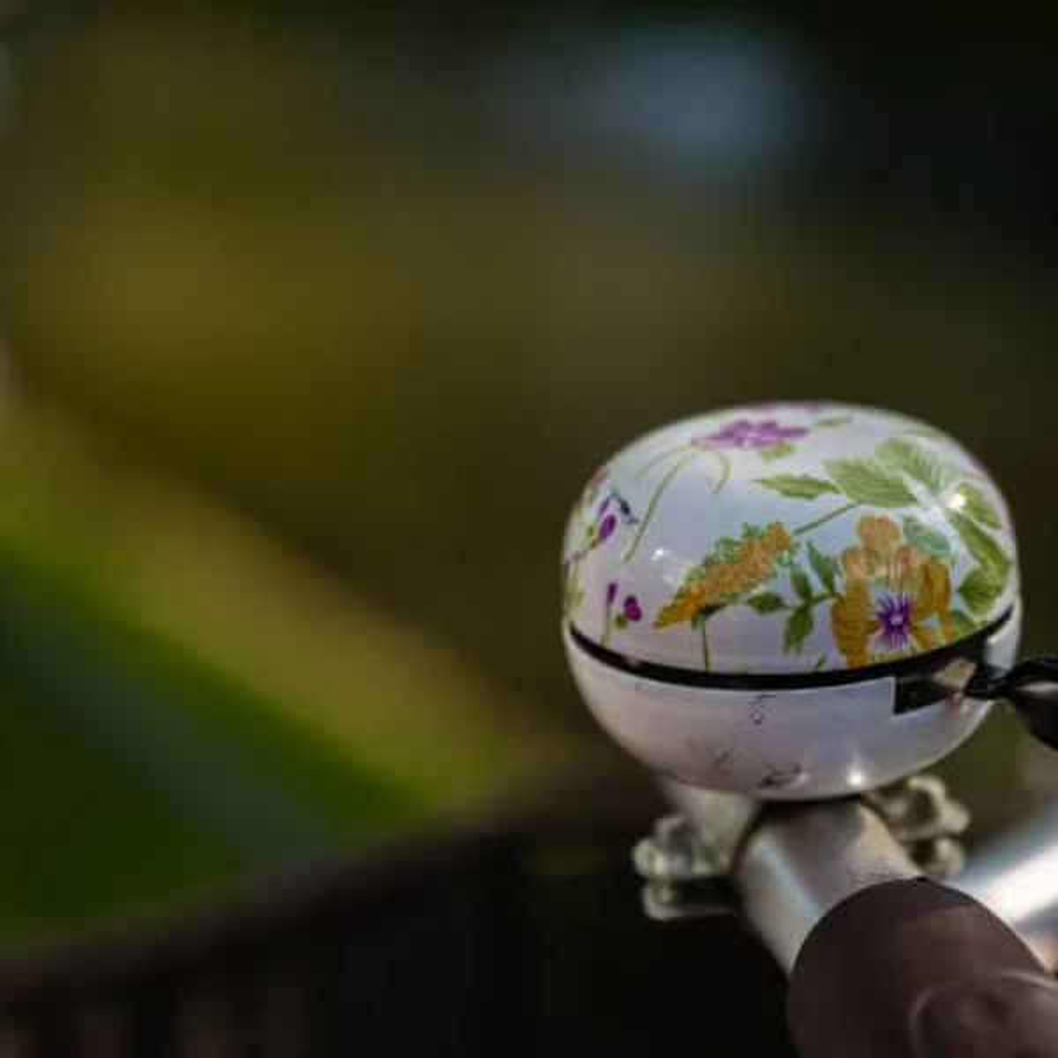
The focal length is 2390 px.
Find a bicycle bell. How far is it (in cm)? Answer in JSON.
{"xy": [806, 605], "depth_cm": 30.2}
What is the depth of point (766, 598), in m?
0.302
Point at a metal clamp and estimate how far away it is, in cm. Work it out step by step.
Pixel: (732, 817)
Opposite edges: (633, 863), (968, 813)
Size in the image = sqrt((968 - 633)^2 + (863 - 813)^2) = 339 px
True size ≈ 4.9 cm
Depth = focal length * true size / size in the image = 2390 * 4.9 / 339 = 34.5 cm
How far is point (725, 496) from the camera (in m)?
0.308
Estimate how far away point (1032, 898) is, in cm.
40.9
